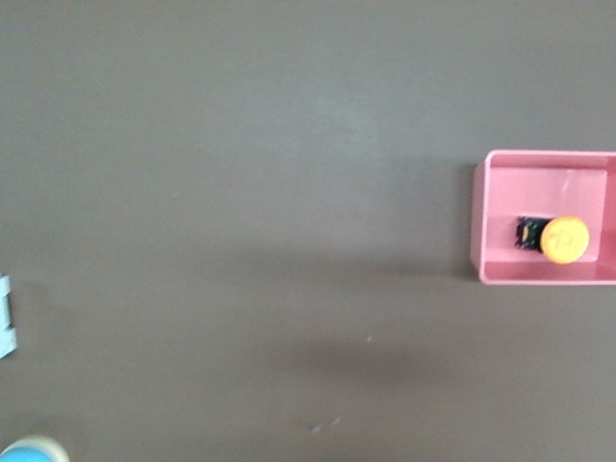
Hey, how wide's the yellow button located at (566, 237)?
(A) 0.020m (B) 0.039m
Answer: (B) 0.039m
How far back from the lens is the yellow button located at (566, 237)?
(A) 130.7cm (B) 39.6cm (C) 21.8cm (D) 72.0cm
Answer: (B) 39.6cm
